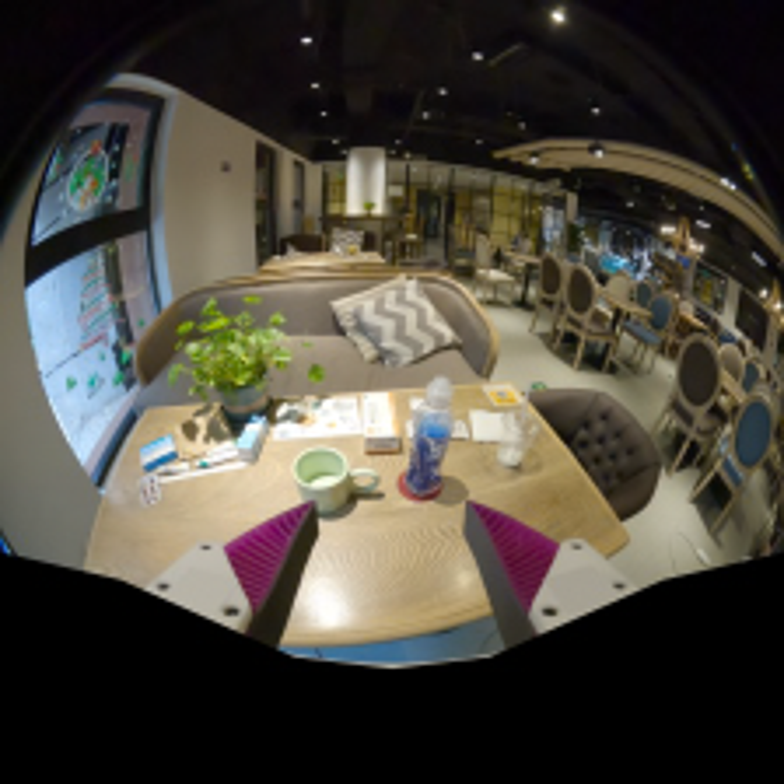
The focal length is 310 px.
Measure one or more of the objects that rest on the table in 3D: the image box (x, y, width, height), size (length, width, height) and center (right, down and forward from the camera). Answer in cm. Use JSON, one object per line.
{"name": "light green mug", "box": [294, 448, 88, 66], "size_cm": [13.7, 11.1, 7.9], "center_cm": [-11.1, 16.2, 54.7]}

